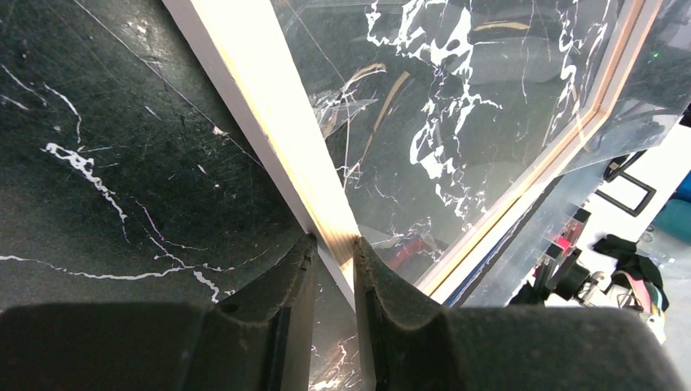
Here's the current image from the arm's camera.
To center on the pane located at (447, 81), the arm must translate right.
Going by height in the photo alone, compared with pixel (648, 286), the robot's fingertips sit higher.
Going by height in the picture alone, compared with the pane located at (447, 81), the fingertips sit lower.
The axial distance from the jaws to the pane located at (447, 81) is 6.9 centimeters.
